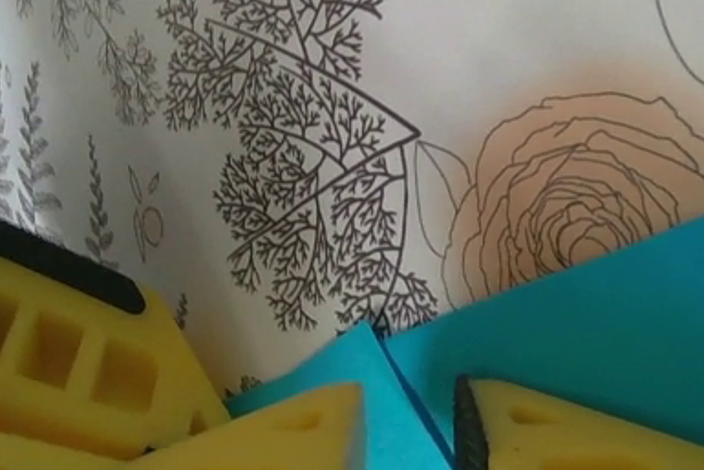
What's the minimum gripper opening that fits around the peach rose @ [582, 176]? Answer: Roughly 2 centimetres
